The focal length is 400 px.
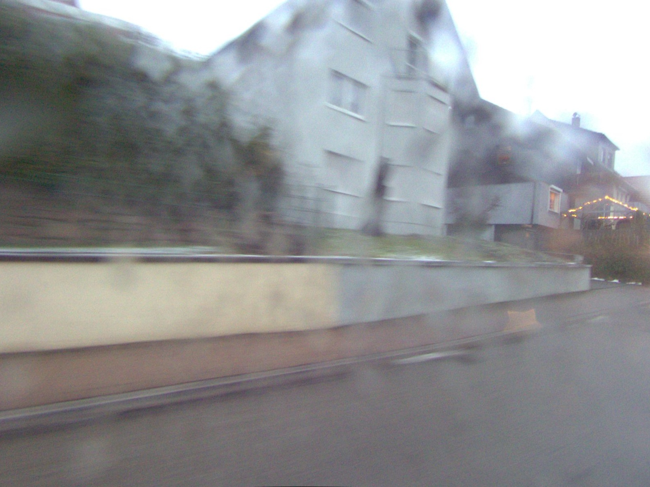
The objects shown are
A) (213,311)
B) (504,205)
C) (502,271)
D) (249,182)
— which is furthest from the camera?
(504,205)

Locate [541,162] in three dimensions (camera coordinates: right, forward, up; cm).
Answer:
(1191, 2274, 431)

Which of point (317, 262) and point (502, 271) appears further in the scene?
point (502, 271)

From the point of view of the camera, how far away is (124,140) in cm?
672

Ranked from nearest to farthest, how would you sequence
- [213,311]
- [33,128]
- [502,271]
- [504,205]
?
[213,311]
[33,128]
[502,271]
[504,205]

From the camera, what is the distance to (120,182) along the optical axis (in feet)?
22.3

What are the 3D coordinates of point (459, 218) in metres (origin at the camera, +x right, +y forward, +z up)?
(4.68, 14.27, 0.84)

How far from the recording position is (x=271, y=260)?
622 cm

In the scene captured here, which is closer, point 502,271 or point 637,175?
point 502,271

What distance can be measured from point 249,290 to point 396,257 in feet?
11.7

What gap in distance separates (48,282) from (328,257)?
4028mm

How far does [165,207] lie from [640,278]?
19.9m

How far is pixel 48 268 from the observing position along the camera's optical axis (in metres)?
4.84

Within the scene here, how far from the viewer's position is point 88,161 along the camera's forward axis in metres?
6.57

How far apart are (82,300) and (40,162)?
2.79 meters

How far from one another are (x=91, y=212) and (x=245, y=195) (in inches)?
142

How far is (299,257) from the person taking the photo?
6577 mm

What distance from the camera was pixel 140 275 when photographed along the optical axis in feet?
17.4

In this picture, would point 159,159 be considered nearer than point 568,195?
Yes

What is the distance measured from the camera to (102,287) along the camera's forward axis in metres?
5.10

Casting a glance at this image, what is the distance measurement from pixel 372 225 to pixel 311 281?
4381 mm

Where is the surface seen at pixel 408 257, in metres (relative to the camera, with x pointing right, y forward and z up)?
(1.74, 8.57, -0.30)

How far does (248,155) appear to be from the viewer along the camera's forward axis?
1056 cm
